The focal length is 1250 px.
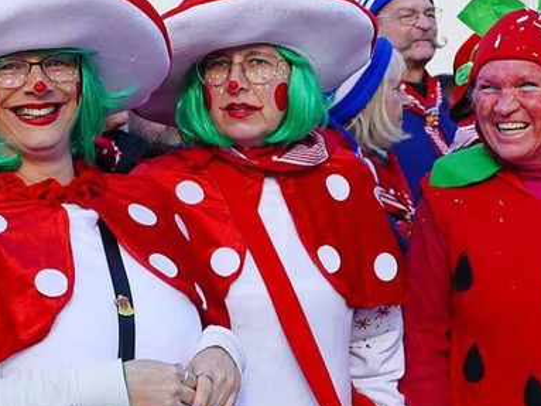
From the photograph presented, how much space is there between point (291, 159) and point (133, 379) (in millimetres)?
987

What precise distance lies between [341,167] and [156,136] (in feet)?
3.51

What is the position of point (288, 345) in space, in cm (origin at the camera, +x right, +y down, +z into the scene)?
(5, 36, 315)

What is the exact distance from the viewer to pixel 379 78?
14.7 ft

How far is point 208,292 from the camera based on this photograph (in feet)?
9.93

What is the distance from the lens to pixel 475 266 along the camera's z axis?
330cm

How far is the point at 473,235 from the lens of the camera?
10.9 feet

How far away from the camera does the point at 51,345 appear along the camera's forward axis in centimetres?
258

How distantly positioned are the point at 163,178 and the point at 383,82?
1.46 m

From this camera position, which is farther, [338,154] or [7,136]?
[338,154]

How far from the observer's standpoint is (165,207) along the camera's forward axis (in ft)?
9.99

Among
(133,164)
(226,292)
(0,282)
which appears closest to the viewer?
(0,282)

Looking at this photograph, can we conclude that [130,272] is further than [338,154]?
No

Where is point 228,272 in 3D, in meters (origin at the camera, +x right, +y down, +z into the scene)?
(-0.11, 0.17, 3.12)

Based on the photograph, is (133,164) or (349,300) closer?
(349,300)

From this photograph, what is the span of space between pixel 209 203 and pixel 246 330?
1.14 feet

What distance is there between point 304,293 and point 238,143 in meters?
0.44

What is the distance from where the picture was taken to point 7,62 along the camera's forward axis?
9.08ft

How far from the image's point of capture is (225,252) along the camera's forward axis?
124 inches

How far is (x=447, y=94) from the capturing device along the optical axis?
6.43 metres

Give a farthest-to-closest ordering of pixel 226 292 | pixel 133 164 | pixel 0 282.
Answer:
1. pixel 133 164
2. pixel 226 292
3. pixel 0 282

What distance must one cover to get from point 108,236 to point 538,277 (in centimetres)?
117

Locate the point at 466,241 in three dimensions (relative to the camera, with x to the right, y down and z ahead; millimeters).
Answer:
(523, 102, 3314)
